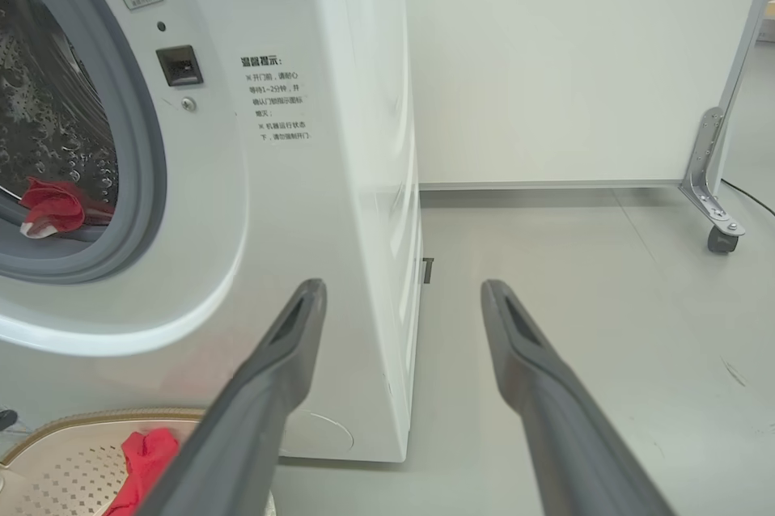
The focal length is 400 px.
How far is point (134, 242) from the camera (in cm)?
30.8
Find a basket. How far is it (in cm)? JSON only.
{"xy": [59, 475], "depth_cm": 42.1}
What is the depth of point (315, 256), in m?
0.28
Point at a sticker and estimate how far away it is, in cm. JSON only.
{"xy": [278, 123], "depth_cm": 22.5}
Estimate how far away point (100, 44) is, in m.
0.22
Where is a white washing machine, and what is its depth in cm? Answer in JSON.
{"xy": [188, 86], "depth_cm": 23.4}
